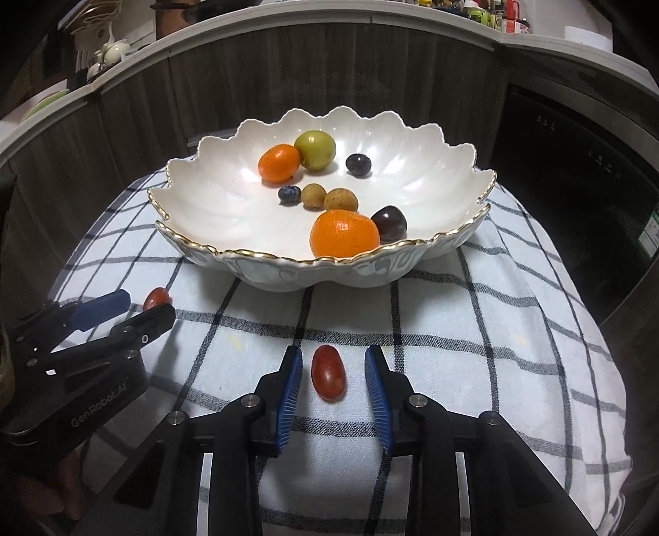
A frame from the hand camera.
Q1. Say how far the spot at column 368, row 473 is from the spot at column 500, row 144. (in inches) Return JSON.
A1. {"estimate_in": 32.2}

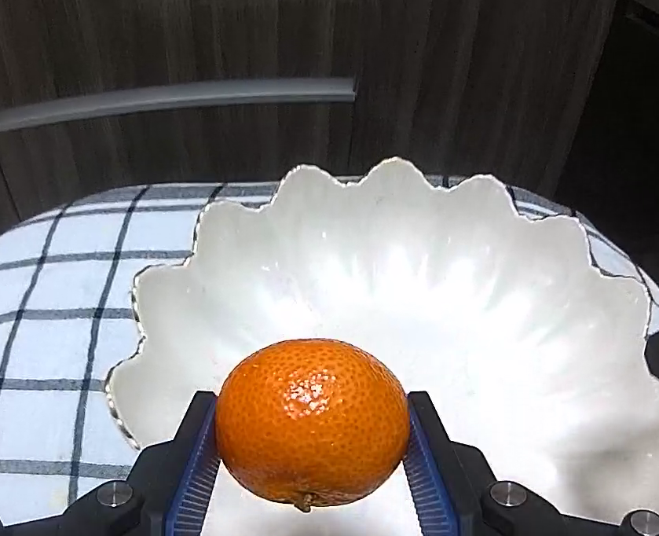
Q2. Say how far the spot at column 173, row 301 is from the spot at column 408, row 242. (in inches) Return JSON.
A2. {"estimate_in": 6.0}

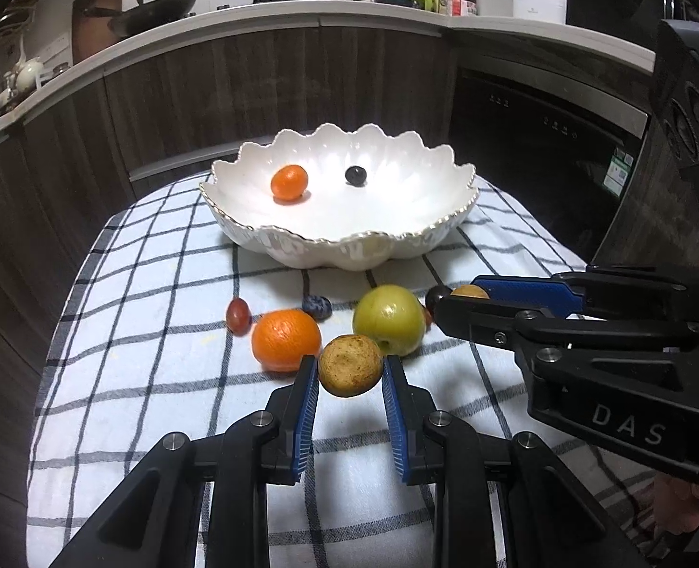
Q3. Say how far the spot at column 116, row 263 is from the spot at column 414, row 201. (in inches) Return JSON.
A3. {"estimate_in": 14.1}

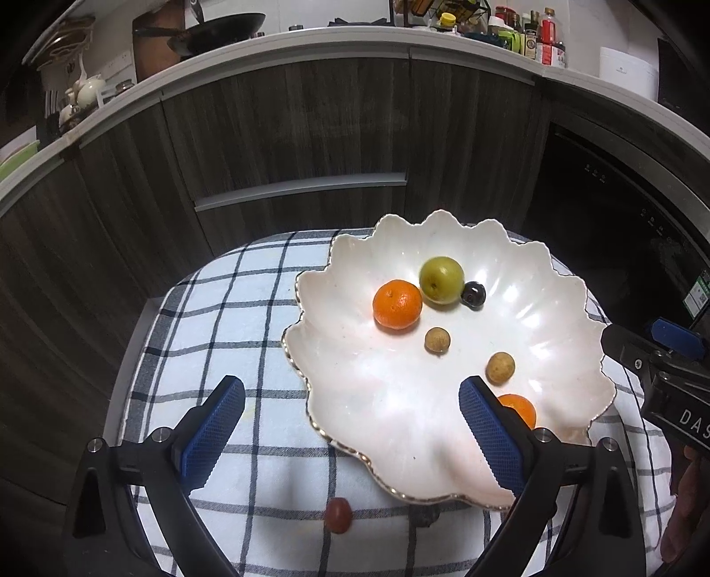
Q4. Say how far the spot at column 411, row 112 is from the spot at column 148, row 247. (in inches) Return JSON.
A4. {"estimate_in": 33.9}

